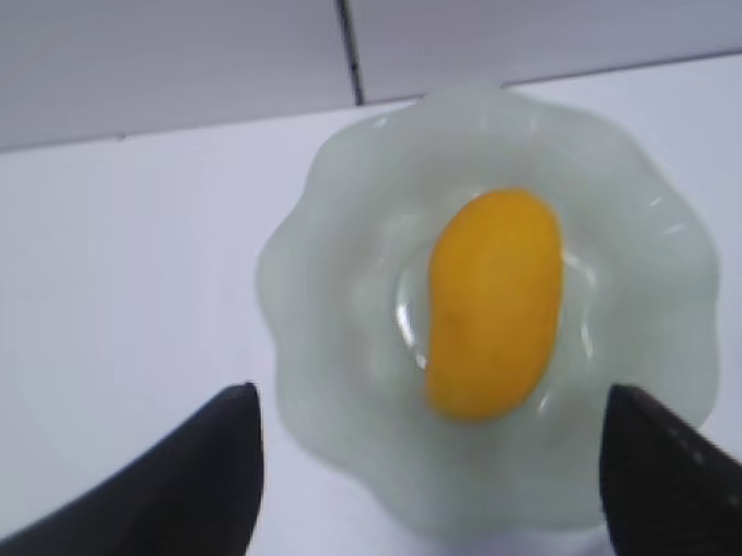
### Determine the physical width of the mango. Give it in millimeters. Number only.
61

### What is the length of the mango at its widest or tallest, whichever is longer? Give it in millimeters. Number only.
111

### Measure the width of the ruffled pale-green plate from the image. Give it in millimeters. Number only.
225

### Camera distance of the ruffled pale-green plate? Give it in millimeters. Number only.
329

